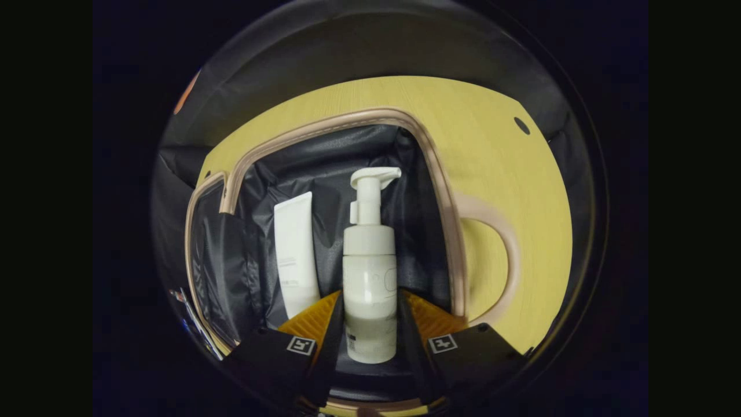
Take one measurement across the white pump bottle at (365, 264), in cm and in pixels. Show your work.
Real span: about 3.5 cm
Edges: (342, 264), (396, 266)
Span in pixels = sqrt((396 - 342)^2 + (266 - 264)^2) = 54 px
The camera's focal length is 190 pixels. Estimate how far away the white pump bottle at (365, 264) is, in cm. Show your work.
Distance from the camera = focal length * real span / span in pixels = 190 * 3.5 / 54 = 12.3 cm
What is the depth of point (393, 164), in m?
0.182
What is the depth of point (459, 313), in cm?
9.6
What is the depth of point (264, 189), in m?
0.207
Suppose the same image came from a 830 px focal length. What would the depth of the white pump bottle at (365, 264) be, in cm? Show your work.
Distance from the camera = focal length * real span / span in pixels = 830 * 3.5 / 54 = 53.8 cm
